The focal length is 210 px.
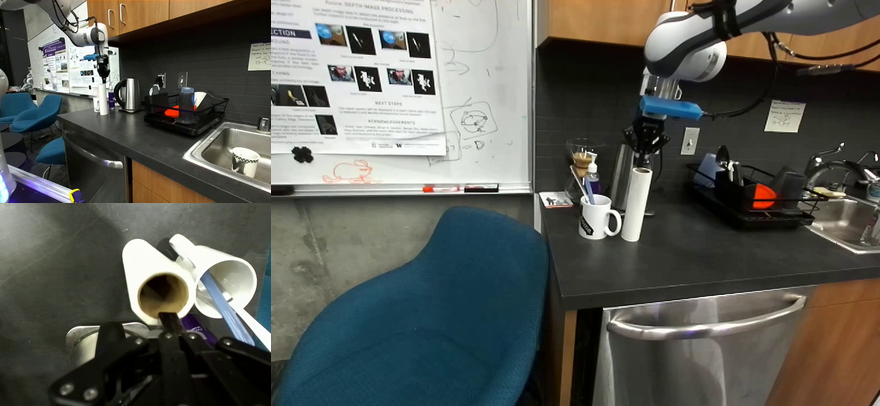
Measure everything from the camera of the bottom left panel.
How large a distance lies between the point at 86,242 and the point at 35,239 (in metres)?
0.079

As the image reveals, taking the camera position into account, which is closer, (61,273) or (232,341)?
(232,341)

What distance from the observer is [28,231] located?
0.320 metres

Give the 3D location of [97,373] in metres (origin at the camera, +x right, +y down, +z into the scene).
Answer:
(-0.017, 0.031, 0.092)

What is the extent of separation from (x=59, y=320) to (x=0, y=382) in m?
0.201

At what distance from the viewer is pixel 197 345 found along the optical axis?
0.117 metres

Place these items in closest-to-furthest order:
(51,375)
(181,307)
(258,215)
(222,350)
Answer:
(222,350) → (181,307) → (258,215) → (51,375)

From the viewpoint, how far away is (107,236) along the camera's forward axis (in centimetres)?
33.6

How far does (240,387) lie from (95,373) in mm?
59

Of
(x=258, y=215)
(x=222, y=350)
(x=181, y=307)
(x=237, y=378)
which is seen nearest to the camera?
(x=237, y=378)

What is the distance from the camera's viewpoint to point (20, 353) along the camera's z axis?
0.409 m

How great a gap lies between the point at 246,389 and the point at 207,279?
0.246m

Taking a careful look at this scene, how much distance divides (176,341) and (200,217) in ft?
0.936

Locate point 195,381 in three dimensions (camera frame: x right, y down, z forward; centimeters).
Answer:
(2.6, 3.4, 9.1)

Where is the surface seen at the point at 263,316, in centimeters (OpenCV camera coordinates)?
(53.1, 4.9, 86.7)

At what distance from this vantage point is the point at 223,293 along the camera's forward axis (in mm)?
308

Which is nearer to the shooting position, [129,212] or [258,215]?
[129,212]

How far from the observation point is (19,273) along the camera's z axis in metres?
0.345

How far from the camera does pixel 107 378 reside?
0.093 metres

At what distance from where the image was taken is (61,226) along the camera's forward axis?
1.058ft

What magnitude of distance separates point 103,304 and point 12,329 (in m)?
0.179

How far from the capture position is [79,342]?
39.0cm

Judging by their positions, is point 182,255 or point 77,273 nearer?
point 182,255
